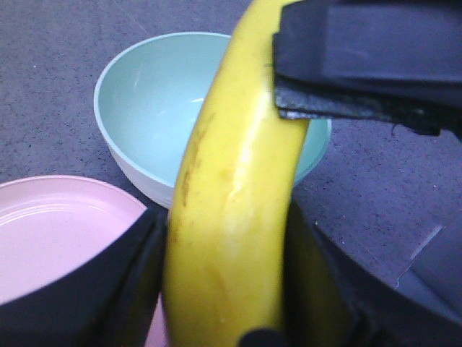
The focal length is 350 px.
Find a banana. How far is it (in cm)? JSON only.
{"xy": [221, 290], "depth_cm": 10.0}
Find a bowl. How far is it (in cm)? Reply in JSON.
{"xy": [151, 90], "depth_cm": 36.3}
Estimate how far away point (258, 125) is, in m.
0.107
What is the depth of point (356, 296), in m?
0.077
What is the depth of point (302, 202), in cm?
36.3
